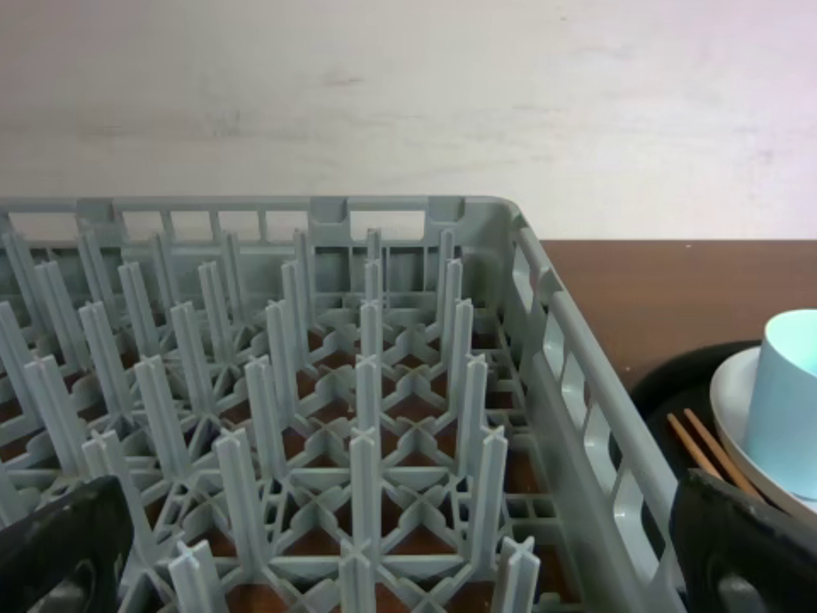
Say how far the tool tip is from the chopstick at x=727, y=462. 11.8 in
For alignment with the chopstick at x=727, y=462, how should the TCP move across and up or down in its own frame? right: 7.4 in, down: 5.9 in
